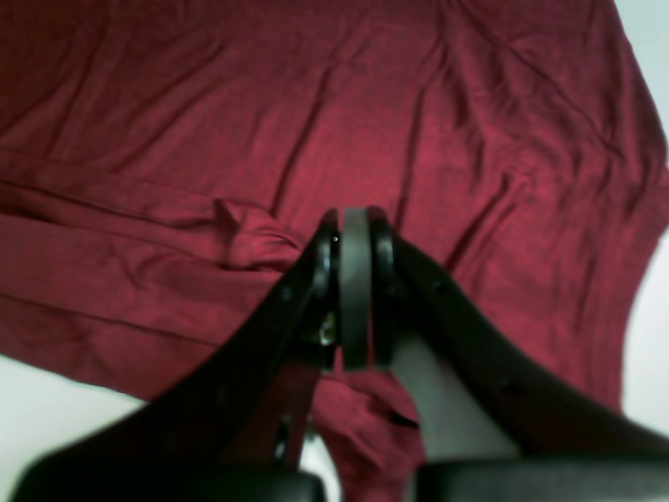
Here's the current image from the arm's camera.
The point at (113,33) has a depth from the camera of 28.9 centimetres.
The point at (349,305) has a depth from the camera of 9.4 centimetres.
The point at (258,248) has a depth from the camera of 25.1 centimetres.
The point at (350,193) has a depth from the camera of 25.7 centimetres.
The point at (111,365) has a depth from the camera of 24.0 centimetres.
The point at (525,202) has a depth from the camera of 25.0 centimetres.
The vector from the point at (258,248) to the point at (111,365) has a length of 11.2 centimetres.
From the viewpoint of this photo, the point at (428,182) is 25.7 centimetres away.
